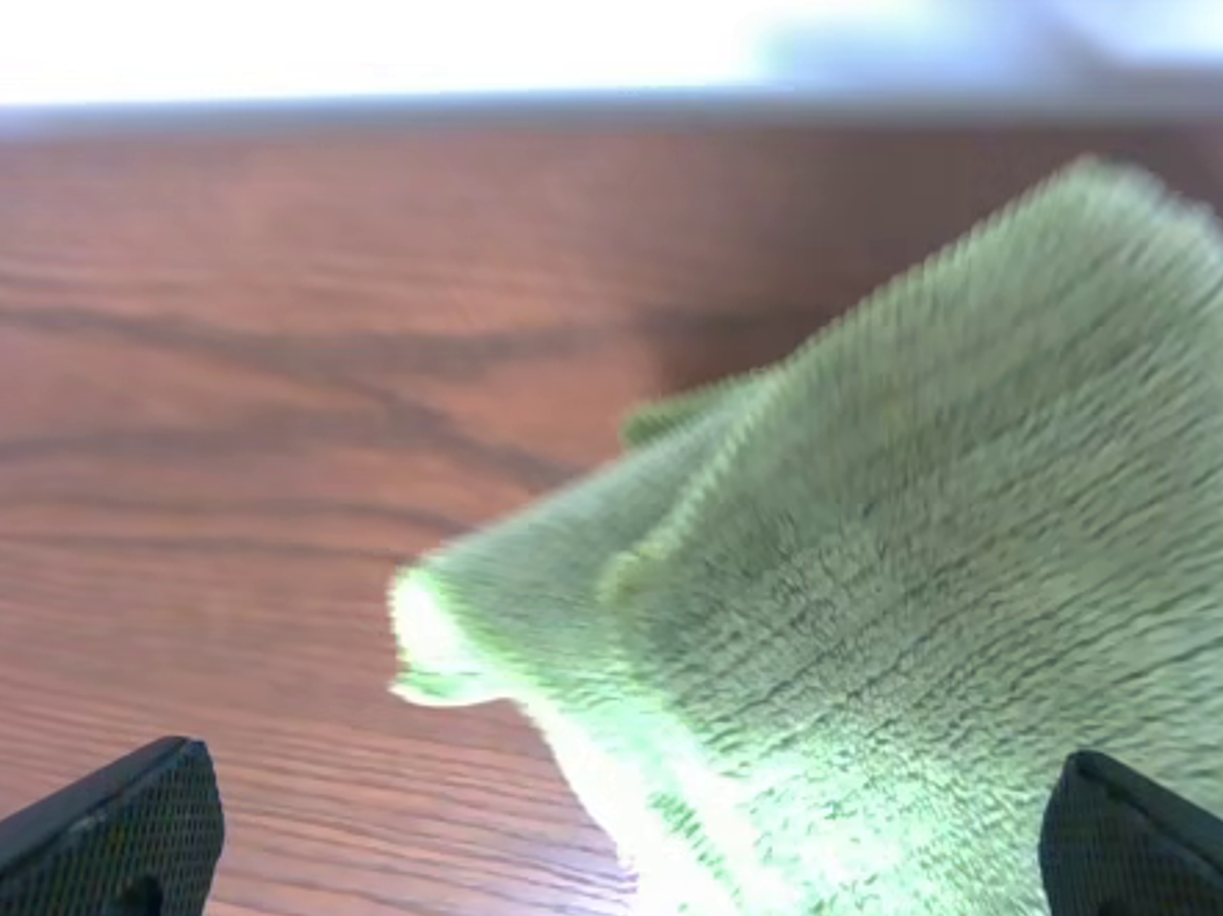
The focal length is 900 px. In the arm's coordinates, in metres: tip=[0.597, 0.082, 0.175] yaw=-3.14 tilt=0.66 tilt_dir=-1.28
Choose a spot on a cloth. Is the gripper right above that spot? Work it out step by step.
Cloth: pixel (1088, 513)
Going straight down, the gripper lands at: (678, 743)
Error right in the picture ≈ 0.062 m
Error up in the picture ≈ 0.035 m
Picture right, in the arm's axes = (cos(yaw), sin(yaw)) = (cos(-3.14), sin(-3.14)) = (-1.000, -0.002)
Picture up, in the arm's axes = (-sin(yaw), cos(yaw)) = (0.002, -1.000)
Move = error right · picture right + error up · picture up = 0.062 · (-1.000, -0.002) + 0.035 · (0.002, -1.000) = (-0.062, -0.035) m
New position = tip + move = (0.597, 0.082) + (-0.062, -0.035) = (0.535, 0.047) m
Distance to move = √((-0.062)² + (-0.035)²) = 0.071 m
Lined up (within 0.02 m)? 0.071 ≥ 0.02, so no
